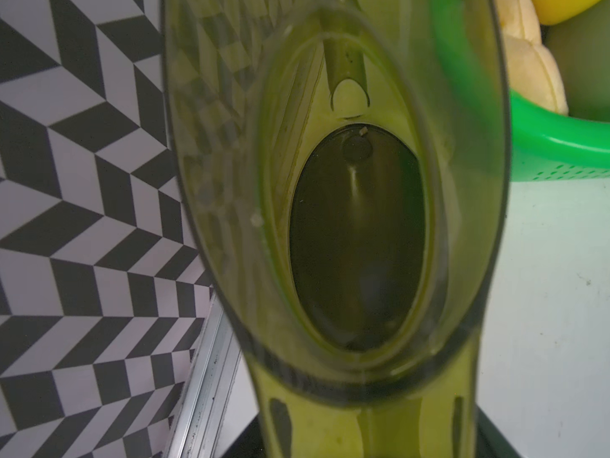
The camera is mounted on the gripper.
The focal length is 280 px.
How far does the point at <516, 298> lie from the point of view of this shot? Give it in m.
Somewhere near 0.173 metres.
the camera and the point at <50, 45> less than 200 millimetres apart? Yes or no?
yes
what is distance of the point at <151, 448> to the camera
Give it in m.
The depth is 0.247 metres.
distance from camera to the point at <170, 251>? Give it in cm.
Approximately 21.9 centimetres.
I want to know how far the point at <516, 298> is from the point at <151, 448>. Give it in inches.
approx 11.9 inches
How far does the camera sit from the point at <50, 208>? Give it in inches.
It's 5.7 inches away.
